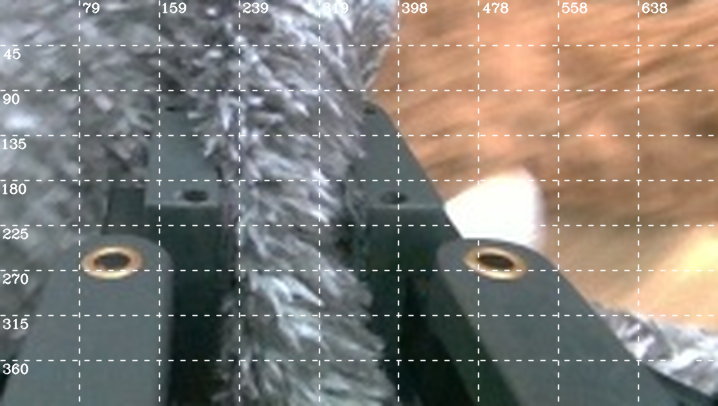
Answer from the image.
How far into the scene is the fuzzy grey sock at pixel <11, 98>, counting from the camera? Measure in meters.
Depth: 0.093 metres.
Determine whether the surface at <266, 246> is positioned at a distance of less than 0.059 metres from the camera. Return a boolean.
False
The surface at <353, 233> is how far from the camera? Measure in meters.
That's 0.085 metres.
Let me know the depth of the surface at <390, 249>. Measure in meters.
I'd say 0.083 metres.
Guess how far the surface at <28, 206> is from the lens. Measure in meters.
Roughly 0.092 metres.
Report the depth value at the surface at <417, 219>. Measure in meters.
The depth is 0.083 metres.
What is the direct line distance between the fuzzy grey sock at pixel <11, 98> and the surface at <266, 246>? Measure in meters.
Close to 0.044 metres.
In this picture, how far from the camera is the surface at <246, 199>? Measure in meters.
Somewhere near 0.081 metres.
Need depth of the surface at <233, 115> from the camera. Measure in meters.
It's about 0.085 metres away.
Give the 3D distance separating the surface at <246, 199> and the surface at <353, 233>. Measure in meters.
Looks like 0.013 metres.
